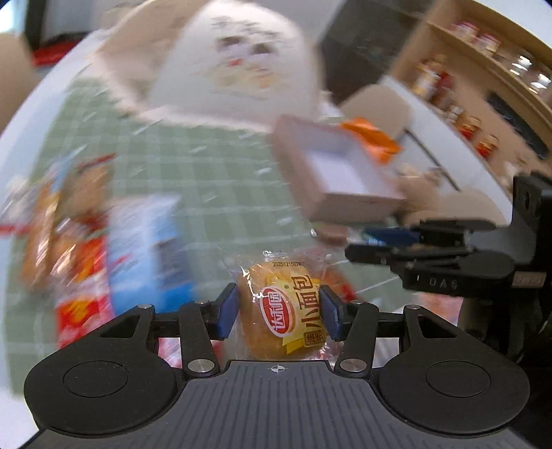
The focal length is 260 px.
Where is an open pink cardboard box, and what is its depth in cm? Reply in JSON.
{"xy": [331, 173], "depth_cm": 49.0}
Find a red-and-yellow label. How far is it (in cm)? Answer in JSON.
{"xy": [285, 307], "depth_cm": 12.9}
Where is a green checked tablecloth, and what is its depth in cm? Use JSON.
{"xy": [214, 180], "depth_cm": 35.4}
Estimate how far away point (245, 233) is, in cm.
31.9
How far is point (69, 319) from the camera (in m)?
0.160
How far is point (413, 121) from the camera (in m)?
1.169
